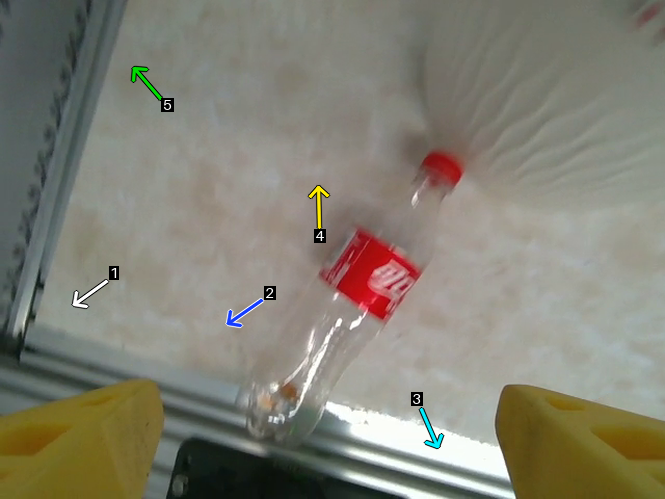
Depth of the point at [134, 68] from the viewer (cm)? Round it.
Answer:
around 36 cm
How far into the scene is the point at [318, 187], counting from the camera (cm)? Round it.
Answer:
around 34 cm
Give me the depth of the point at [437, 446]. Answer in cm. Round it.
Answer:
around 33 cm
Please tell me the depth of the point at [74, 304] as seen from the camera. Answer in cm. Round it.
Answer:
around 35 cm
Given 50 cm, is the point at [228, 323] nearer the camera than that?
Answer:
yep
